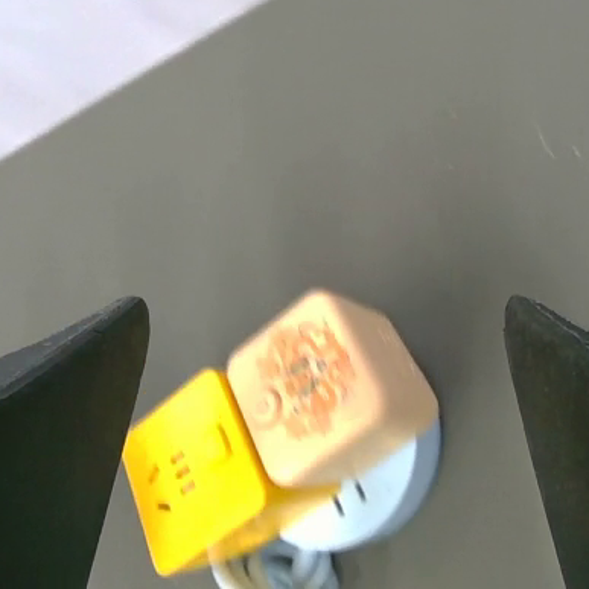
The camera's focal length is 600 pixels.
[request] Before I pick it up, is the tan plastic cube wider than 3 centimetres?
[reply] Yes.
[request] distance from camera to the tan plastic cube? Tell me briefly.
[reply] 21.4 centimetres from the camera.
